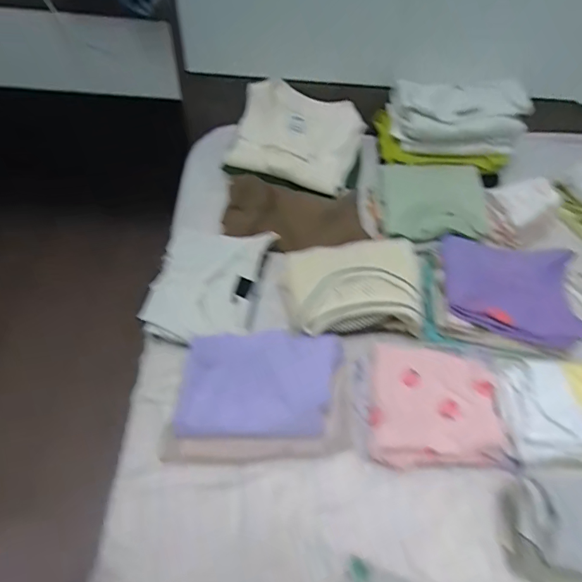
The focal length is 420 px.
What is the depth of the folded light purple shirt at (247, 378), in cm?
58.0
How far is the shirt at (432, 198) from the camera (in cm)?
77.0
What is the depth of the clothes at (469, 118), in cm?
78.9
